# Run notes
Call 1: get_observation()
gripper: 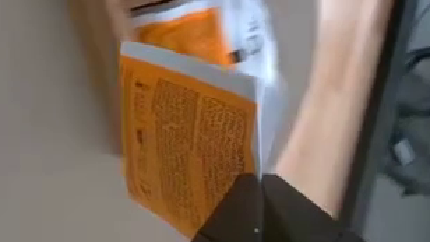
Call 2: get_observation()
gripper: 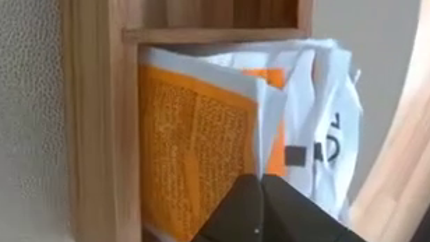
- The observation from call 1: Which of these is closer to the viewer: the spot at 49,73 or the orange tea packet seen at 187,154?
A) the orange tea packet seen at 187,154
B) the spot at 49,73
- A
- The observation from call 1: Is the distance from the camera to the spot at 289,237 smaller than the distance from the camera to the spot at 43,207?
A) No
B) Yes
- B
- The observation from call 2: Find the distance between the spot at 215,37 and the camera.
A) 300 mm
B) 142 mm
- B
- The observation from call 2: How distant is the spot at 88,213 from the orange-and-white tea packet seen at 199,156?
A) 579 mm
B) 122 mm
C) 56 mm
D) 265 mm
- C
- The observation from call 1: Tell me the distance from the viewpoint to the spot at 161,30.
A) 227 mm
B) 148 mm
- A
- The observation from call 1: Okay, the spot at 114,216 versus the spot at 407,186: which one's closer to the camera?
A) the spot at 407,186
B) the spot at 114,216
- B
